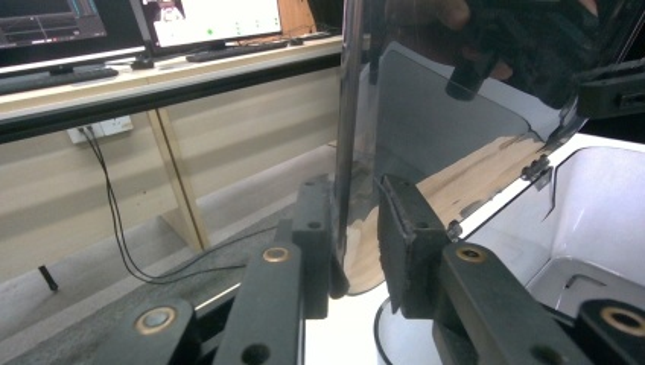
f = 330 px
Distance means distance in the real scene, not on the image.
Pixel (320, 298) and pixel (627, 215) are 25.8 centimeters apart.
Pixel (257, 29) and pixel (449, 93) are 163.7 centimeters apart.
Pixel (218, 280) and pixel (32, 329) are 64.2 centimeters apart.
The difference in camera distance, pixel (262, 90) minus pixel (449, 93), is 124.7 centimeters.
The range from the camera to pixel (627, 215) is 22.9 centimeters.
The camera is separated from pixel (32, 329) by 115.9 centimeters.
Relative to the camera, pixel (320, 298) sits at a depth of 8.4 centimeters.
